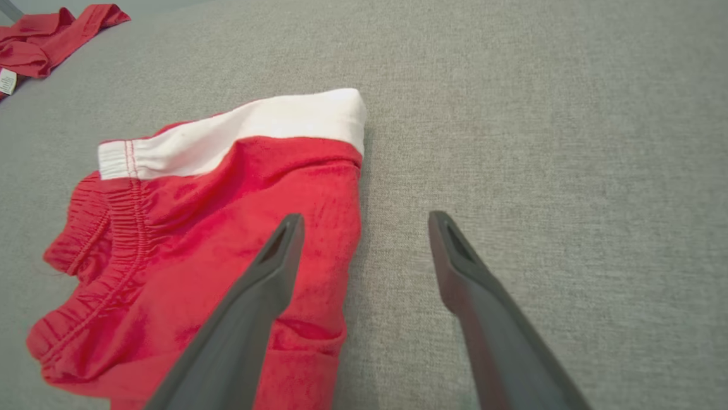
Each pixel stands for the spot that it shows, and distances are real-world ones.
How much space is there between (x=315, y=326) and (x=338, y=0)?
11.19 inches

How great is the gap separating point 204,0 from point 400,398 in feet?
2.764

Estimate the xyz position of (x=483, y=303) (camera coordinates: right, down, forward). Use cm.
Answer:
(2.8, 2.3, 7.4)

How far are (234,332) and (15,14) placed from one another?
49.20 inches

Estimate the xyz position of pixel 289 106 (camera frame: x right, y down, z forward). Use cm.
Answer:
(-4.1, -5.4, 16.7)

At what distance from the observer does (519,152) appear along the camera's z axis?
0.167 meters

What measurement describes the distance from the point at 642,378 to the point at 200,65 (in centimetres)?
35.6

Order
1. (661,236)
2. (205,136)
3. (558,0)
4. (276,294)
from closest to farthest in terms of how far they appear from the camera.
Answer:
(276,294) → (661,236) → (205,136) → (558,0)

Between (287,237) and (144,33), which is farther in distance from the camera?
(144,33)

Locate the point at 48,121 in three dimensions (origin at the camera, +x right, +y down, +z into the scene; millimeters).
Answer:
(-330, -87, 297)

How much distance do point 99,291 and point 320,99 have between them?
14.9cm

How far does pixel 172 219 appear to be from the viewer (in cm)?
16.2

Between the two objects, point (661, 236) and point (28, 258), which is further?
point (28, 258)

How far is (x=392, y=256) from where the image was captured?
15.7 cm

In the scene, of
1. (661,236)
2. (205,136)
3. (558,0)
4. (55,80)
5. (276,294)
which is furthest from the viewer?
(55,80)

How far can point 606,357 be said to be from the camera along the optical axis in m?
0.125

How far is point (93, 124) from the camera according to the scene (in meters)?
0.269

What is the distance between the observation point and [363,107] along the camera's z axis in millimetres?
170

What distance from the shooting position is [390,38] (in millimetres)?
230

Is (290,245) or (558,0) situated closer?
(290,245)

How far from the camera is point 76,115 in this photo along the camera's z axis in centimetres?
28.6

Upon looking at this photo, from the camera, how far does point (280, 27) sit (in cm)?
27.4

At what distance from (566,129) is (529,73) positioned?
0.149 ft
